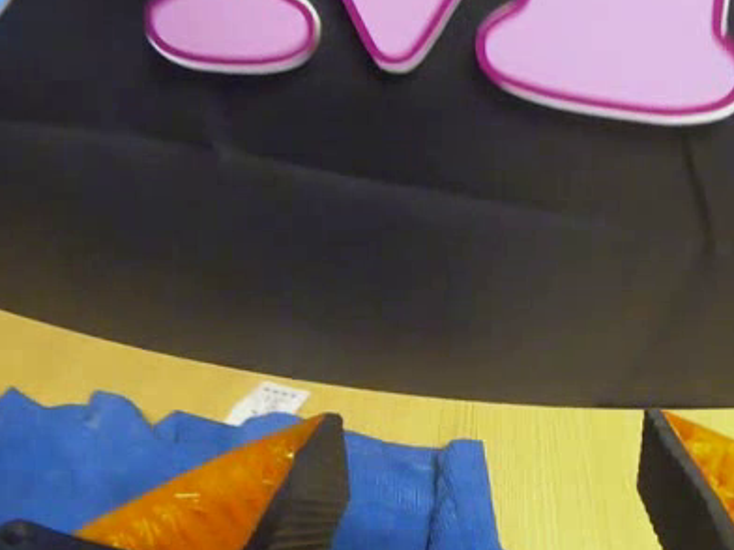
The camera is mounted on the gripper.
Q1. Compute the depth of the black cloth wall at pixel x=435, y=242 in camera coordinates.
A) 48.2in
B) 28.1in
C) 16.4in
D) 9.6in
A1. C

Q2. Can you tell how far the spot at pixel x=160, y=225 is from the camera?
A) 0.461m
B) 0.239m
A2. A

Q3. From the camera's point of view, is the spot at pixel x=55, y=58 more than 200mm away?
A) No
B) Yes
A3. B

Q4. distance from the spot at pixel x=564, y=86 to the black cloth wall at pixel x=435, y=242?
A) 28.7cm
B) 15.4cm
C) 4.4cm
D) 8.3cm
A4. B

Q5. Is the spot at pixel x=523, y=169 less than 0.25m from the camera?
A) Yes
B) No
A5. B

